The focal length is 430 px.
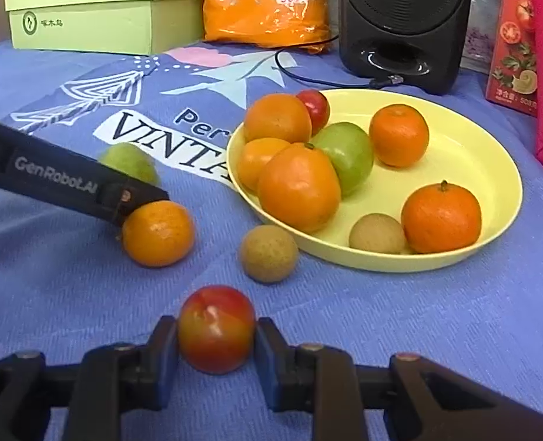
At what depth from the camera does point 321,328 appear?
0.580ft

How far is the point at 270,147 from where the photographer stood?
240 mm

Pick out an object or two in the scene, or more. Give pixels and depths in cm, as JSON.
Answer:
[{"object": "red-and-yellow fruit", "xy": [217, 336], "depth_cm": 12.6}, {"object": "yellow plate", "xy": [486, 152], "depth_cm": 27.3}, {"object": "brown round fruit", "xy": [268, 253], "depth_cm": 18.7}]

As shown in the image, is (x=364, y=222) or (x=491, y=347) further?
(x=364, y=222)

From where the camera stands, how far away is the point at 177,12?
45.1 cm

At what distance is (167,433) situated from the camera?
132 mm

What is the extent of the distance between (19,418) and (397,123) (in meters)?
0.25

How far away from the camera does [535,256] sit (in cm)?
21.3

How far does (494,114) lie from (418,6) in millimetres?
115

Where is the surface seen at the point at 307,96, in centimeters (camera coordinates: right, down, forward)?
(2.6, -8.6, 29.4)

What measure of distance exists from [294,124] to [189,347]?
17.0 centimetres

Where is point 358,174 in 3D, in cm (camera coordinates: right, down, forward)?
(4.8, -2.5, 23.4)

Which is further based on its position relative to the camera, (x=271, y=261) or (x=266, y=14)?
(x=266, y=14)

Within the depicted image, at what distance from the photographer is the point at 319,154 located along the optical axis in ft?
0.71

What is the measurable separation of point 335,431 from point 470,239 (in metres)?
0.15

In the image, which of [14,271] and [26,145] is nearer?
[26,145]

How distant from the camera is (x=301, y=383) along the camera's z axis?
0.317ft

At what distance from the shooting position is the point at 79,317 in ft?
0.56
